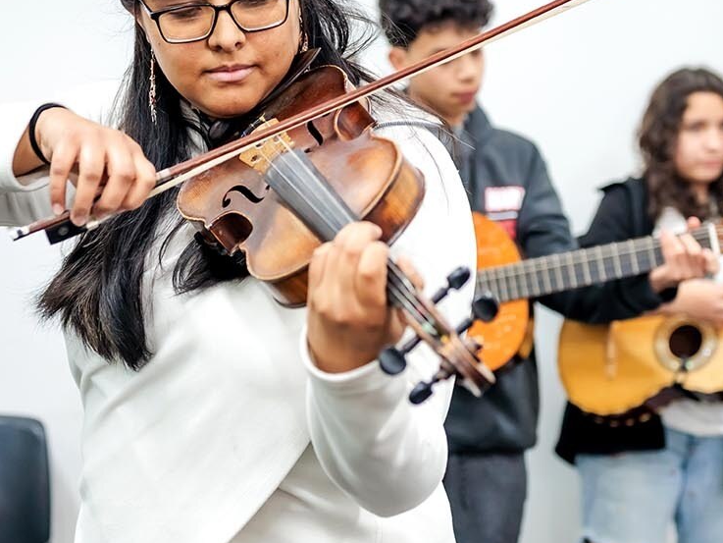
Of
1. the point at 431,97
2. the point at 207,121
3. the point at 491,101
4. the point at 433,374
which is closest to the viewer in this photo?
the point at 433,374

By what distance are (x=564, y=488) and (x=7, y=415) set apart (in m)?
1.33

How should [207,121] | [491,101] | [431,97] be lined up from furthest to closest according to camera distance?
[491,101], [431,97], [207,121]

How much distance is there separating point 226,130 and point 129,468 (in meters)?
0.33

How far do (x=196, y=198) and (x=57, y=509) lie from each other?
2.14 m

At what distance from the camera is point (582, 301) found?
119 inches

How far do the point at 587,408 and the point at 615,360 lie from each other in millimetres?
120

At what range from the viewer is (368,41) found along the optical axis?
1.54 m

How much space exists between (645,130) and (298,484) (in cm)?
208

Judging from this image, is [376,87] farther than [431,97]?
No

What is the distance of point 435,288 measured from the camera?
48.8 inches

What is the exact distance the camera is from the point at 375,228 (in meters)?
1.14

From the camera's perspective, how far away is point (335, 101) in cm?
132

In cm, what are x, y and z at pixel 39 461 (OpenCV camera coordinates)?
(-69, 40, 311)

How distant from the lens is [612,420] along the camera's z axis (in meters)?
3.09

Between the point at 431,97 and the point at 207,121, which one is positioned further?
the point at 431,97

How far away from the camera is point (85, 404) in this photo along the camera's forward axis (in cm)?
141

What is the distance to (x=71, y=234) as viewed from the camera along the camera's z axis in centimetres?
142

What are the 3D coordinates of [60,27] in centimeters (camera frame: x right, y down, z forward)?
(-66, -54, 317)

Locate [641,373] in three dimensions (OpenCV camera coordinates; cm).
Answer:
(59, 21, 305)

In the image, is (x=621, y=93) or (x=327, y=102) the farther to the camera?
(x=621, y=93)

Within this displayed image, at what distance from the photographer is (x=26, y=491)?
3.10 metres

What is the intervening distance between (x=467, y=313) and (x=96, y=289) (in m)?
0.35
